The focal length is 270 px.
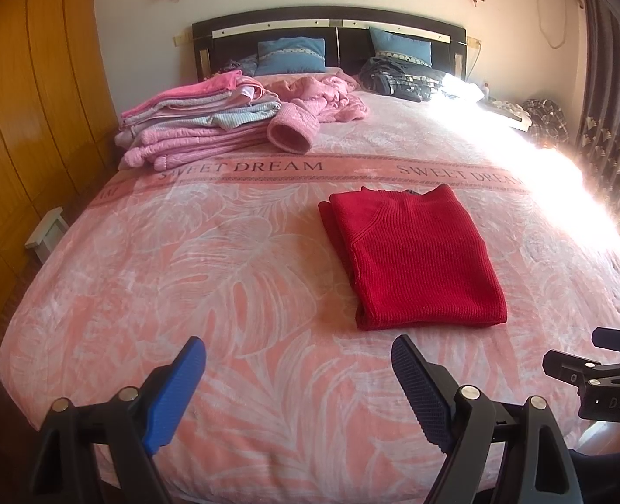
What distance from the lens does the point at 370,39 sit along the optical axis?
4.417ft

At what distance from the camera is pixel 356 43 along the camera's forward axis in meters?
1.376

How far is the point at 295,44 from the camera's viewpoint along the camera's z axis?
4.321 ft

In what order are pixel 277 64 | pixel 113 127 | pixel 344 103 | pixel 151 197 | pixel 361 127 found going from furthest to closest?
pixel 113 127, pixel 277 64, pixel 344 103, pixel 361 127, pixel 151 197

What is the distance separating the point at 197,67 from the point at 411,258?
195.7 cm

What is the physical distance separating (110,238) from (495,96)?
2.566m

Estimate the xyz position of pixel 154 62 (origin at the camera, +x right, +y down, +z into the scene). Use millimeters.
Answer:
(-1162, -1481, 1420)

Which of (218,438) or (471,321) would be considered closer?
(218,438)

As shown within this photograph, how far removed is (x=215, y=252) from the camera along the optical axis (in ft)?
1.307

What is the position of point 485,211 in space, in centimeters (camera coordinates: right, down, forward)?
(36.6, -8.8, 47.2)

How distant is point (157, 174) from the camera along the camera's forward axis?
24.32 inches

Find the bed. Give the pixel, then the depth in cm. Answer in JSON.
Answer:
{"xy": [167, 273], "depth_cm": 36.5}

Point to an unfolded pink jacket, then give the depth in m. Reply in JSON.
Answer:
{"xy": [320, 103], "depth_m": 0.862}

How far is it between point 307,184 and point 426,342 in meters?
0.379

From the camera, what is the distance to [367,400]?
0.241 meters

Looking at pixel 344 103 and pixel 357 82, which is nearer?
pixel 344 103

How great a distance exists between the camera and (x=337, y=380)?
0.259m

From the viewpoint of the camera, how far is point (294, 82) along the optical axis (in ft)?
2.981

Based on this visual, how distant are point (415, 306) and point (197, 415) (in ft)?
0.882
